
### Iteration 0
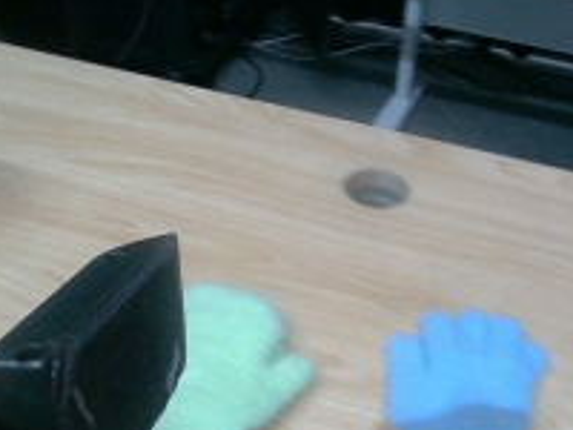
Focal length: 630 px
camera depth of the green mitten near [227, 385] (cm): 30.3
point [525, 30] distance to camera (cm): 156.0
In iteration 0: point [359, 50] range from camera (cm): 206.7

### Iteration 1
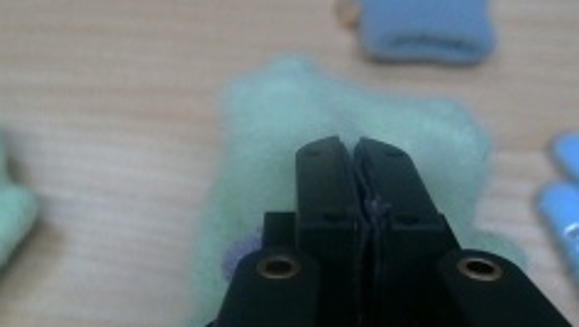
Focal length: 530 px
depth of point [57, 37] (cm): 24.5
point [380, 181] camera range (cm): 8.7
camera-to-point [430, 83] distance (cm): 23.2

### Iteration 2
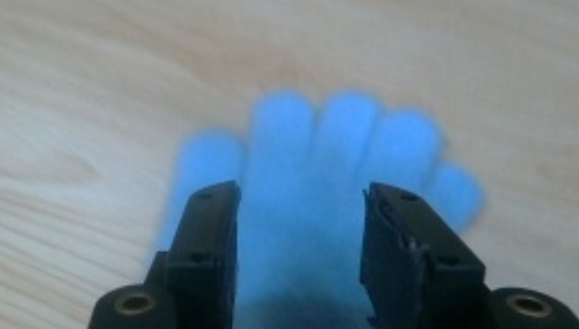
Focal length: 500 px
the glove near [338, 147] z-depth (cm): 15.1
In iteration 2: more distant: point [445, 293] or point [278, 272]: point [278, 272]
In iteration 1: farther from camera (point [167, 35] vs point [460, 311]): point [167, 35]

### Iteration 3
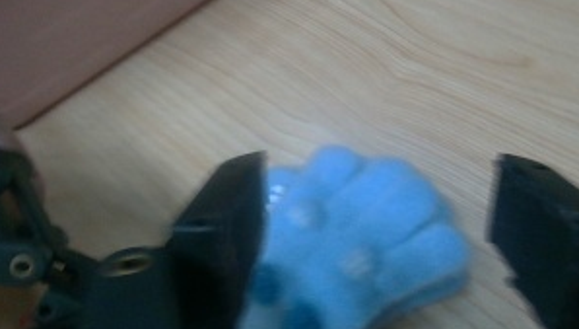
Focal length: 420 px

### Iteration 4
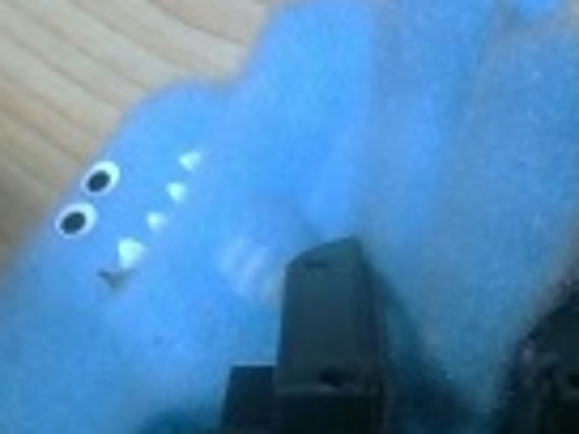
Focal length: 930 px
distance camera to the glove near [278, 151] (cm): 10.4
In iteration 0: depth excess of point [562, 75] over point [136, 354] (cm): 185.3

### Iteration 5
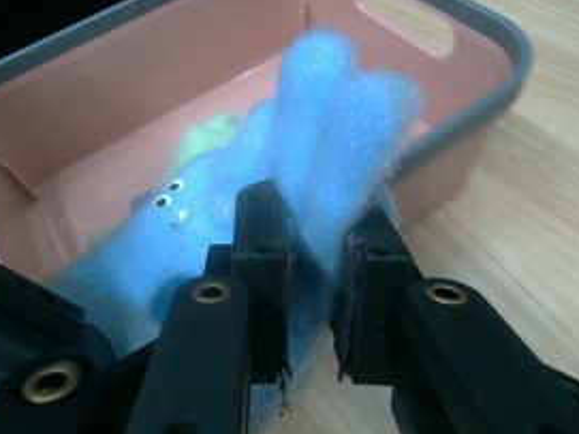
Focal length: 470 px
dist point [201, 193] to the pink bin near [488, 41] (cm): 18.8
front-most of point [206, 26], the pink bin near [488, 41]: pink bin near [488, 41]
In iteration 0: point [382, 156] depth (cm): 50.0
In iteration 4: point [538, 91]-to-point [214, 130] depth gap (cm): 3.8
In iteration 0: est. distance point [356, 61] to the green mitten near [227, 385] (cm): 181.3
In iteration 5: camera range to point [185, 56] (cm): 31.2
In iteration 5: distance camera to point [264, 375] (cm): 7.5
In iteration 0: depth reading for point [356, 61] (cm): 200.5
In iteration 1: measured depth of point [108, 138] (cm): 21.4
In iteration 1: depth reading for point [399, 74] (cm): 23.5
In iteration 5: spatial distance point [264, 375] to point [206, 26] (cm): 28.3
